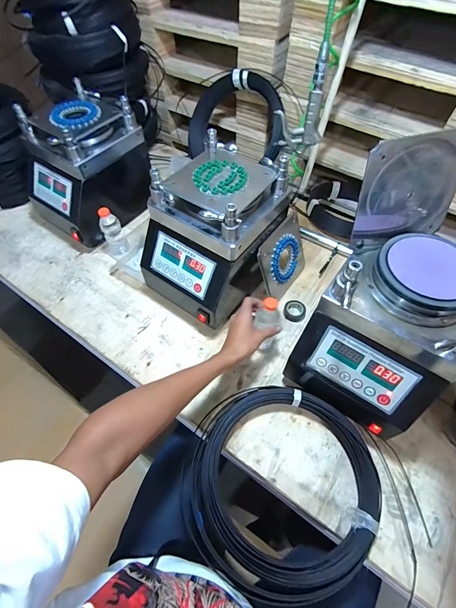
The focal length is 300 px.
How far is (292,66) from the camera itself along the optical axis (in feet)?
2.81

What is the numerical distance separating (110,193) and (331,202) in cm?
71.1

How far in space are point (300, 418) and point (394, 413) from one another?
0.17m

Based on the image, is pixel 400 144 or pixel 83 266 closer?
pixel 400 144

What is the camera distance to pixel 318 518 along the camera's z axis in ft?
1.67

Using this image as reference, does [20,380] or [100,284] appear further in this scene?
[20,380]

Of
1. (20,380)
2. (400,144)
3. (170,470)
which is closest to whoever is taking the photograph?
(400,144)

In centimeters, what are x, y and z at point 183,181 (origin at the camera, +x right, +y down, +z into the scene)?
(-8.7, -23.9, 59.6)

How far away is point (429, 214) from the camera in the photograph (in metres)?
0.52

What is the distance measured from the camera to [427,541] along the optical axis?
1.607 ft

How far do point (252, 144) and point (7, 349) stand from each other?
115.0 cm

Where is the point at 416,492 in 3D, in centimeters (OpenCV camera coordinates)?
(33.4, 33.6, 53.1)

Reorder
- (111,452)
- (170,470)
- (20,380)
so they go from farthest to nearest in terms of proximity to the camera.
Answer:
1. (20,380)
2. (170,470)
3. (111,452)

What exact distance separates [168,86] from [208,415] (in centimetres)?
122.4

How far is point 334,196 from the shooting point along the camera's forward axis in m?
1.01

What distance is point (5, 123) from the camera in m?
0.85

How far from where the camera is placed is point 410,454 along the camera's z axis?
0.57m

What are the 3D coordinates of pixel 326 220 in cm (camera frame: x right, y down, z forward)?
(28.2, -23.9, 88.8)

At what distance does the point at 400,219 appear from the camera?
0.51 meters

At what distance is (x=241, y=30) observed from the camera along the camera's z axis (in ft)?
2.89

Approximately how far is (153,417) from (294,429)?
323 millimetres

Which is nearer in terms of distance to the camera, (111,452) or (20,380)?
(111,452)

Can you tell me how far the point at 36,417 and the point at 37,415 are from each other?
0.038ft
